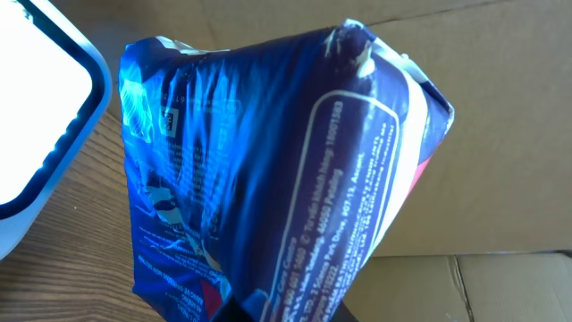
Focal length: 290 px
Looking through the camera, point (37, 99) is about 13 centimetres away.
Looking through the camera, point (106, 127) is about 26 centimetres away.
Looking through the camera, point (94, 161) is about 24 centimetres away.
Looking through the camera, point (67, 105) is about 14 centimetres away.
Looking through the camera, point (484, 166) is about 37 centimetres away.
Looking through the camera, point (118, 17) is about 20 centimetres away.
